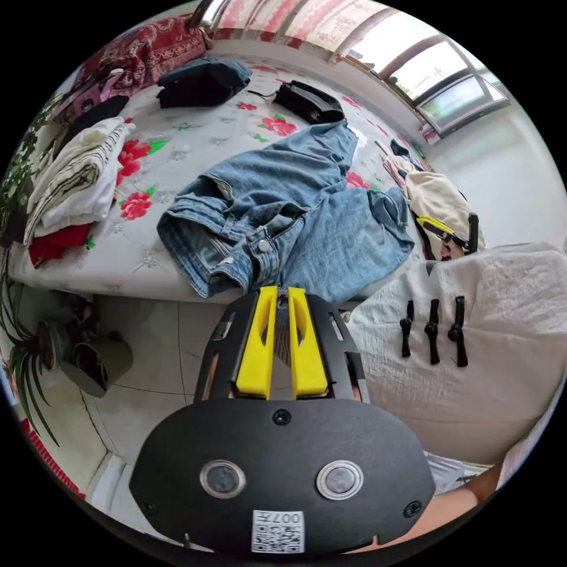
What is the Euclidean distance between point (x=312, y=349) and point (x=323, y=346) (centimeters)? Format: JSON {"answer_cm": 0.6}
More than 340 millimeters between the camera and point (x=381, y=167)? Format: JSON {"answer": true}
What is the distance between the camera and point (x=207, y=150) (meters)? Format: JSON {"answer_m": 0.332}
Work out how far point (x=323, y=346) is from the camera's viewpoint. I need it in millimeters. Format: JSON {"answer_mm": 78}
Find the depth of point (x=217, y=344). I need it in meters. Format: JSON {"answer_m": 0.076}
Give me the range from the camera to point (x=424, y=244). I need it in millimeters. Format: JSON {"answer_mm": 681}
